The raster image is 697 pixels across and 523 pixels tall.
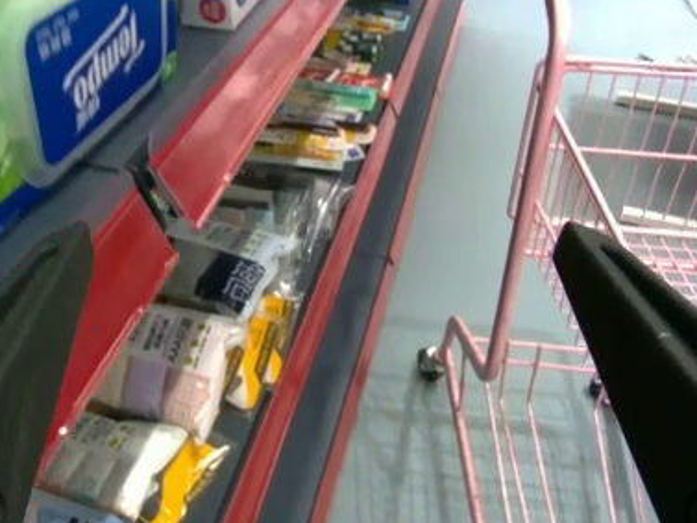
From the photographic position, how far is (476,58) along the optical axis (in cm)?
229.4

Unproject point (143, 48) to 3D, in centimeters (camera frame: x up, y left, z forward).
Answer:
(9.5, 9.2, 26.7)

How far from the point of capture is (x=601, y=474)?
3.908 feet

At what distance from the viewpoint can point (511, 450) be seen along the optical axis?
1.19m

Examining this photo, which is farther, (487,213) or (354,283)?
(487,213)

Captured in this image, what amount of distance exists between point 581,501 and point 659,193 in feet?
3.28

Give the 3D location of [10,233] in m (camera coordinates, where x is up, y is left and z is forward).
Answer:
(0.011, 0.130, 0.224)

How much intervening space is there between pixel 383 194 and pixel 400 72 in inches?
13.90

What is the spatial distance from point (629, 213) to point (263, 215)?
4.019ft

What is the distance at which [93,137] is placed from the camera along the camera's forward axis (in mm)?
252

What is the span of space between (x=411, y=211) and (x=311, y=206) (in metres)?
0.71

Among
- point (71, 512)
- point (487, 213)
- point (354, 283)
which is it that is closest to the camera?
point (71, 512)

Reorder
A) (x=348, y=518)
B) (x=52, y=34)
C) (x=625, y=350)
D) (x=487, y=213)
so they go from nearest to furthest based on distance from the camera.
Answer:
(x=625, y=350)
(x=52, y=34)
(x=348, y=518)
(x=487, y=213)

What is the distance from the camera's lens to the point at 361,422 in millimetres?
1214

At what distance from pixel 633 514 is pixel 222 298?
900 mm

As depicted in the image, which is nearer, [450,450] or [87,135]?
[87,135]

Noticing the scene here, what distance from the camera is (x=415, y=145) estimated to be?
1680 millimetres

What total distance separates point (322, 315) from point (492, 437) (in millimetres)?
594

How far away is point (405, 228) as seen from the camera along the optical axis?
151.0 cm

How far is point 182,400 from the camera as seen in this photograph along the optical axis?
59.9cm

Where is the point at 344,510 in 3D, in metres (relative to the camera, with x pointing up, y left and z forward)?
(-0.442, 0.008, 1.086)

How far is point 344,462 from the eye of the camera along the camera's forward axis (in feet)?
3.77
